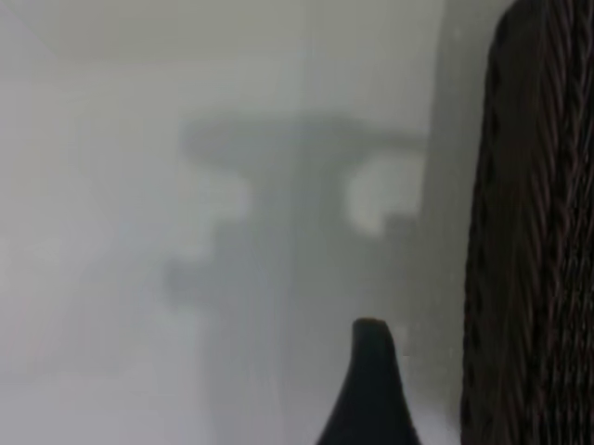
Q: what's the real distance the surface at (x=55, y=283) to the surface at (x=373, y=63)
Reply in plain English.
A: The vector from the surface at (x=55, y=283) to the surface at (x=373, y=63) has a length of 204 mm.
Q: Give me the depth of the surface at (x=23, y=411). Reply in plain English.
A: Along the camera's viewing axis, the surface at (x=23, y=411) is 307 mm out.
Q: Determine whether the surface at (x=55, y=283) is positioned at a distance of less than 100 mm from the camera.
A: No.
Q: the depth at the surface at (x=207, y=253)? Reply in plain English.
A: The picture puts the surface at (x=207, y=253) at a depth of 303 mm.
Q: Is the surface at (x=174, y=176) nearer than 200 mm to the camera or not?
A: No.
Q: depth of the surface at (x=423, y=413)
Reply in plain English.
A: The camera's distance to the surface at (x=423, y=413) comes out to 313 mm.
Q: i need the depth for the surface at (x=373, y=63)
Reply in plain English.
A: Measured from the camera, the surface at (x=373, y=63) is 300 mm away.
